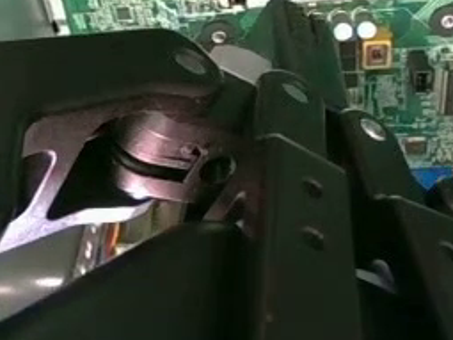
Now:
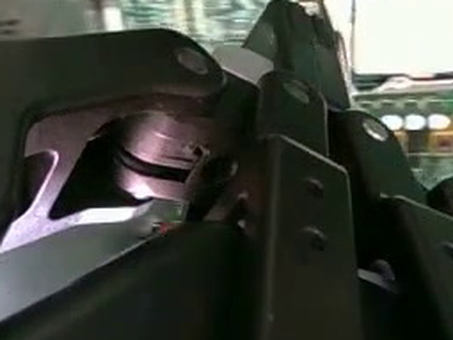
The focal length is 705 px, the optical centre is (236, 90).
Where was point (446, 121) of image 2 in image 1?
[374, 29]
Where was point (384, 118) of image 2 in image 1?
hidden
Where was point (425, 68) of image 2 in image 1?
out of view
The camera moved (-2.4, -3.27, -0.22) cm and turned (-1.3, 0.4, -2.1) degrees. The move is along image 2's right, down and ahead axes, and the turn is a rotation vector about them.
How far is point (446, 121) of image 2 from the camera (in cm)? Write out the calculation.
Match in image 1: (374, 29)
Lens distortion: small
With the camera's turn undone = (374, 29) rotated by (1.3, -0.4, 2.1) degrees = (372, 18)
Shift in y = 18 − 121 = -103 px
Pixels from centre = 18 − 90 = -72 px
Depth = (focal length × move down − pixels from centre × move ahead) ÷ shift = (705 × (-3.27) − (-72) × (-0.22)) ÷ (-103) = (-2305.35 − 15.84) ÷ (-103) = -2321.19 ÷ (-103) = 22.5 cm
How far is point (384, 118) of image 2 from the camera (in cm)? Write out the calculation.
Match in image 1: hidden, so can't triangulate
Depth ≈ 22.7 cm
